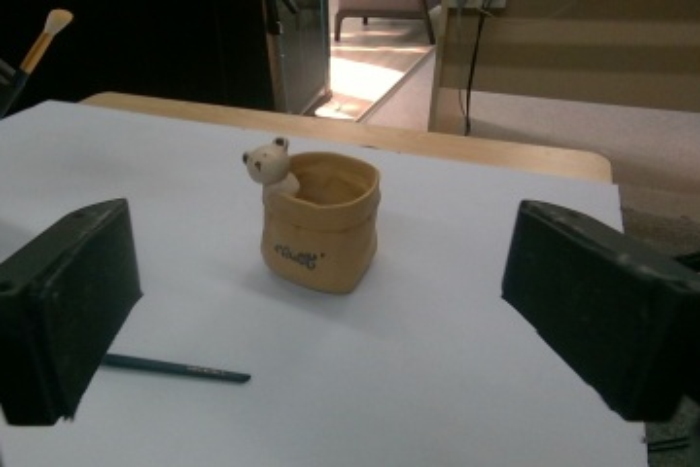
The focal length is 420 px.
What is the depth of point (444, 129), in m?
1.698
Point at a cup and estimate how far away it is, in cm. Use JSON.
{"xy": [321, 224], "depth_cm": 26.2}
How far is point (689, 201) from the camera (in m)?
1.458
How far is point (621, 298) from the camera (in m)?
0.067
